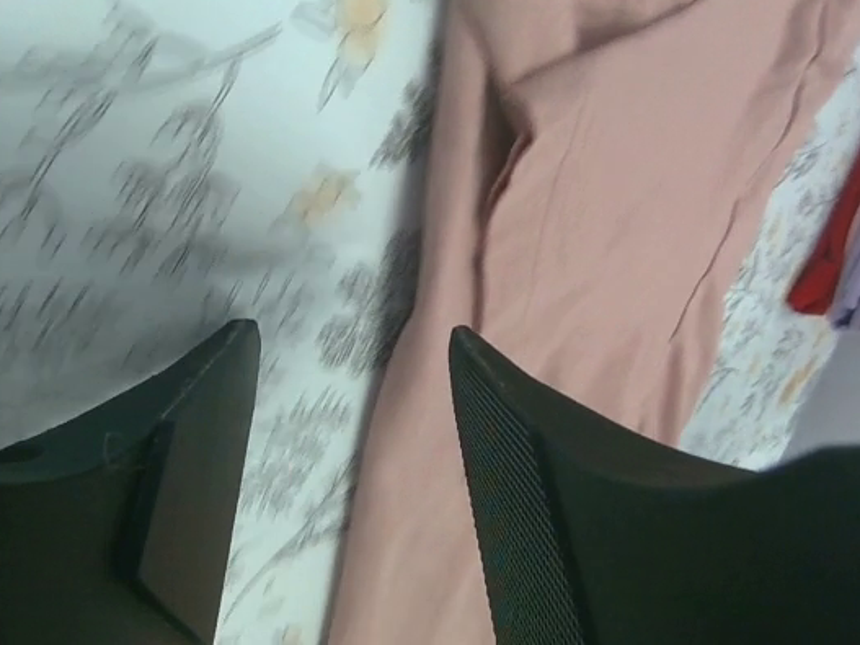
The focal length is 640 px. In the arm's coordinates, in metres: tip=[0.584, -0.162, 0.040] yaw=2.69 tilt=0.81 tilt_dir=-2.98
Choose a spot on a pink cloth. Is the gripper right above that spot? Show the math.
Pink cloth: pixel (655, 20)
Spot straight below the gripper: (298, 304)
Error right in the picture ≈ 0.131 m
Error up in the picture ≈ 0.061 m
Picture right, in the arm's axes = (cos(yaw), sin(yaw)) = (cos(2.69), sin(2.69)) = (-0.900, 0.436)
Picture up, in the arm's axes = (-sin(yaw), cos(yaw)) = (-0.436, -0.900)
Move = error right × picture right + error up × picture up = 0.131 × (-0.900, 0.436) + 0.061 × (-0.436, -0.900) = (-0.144, 0.002) m
New position = tip + move = (0.584, -0.162) + (-0.144, 0.002) = (0.440, -0.160) m
Length of the move = √((-0.144)² + 0.002²) = 0.144 m
Lined up (within 0.02 m)? 0.144 ≥ 0.02, so no
